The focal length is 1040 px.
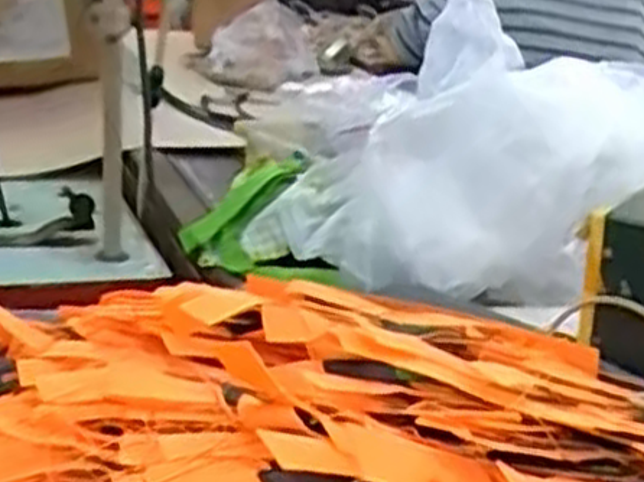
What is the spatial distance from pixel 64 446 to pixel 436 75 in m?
0.562

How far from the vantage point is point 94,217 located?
983mm

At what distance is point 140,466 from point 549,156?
479 millimetres

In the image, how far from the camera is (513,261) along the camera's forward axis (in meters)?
0.798

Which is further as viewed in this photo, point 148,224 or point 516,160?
point 148,224

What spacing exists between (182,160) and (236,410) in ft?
2.586

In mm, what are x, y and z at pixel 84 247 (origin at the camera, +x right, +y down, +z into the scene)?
(-213, 6, 949)

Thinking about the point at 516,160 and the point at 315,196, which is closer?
the point at 516,160

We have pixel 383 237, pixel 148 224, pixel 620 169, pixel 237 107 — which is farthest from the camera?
pixel 237 107

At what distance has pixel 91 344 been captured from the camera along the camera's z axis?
489mm

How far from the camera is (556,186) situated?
0.786 meters

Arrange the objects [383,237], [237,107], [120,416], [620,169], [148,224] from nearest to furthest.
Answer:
[120,416] < [383,237] < [620,169] < [148,224] < [237,107]

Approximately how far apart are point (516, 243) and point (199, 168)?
50.2 centimetres

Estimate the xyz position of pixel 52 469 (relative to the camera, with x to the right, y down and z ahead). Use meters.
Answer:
(-0.100, 0.086, 0.393)

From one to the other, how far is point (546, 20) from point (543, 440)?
1.476 meters

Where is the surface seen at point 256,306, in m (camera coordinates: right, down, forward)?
(-0.030, 0.031, 0.483)

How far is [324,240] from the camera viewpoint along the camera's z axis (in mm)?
854

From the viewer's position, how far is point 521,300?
32.29 inches

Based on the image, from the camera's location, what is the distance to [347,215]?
831 millimetres

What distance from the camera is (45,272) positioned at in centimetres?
93.5

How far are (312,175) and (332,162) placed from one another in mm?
21

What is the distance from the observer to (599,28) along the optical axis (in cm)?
184.5

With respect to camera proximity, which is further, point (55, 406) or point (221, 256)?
point (221, 256)
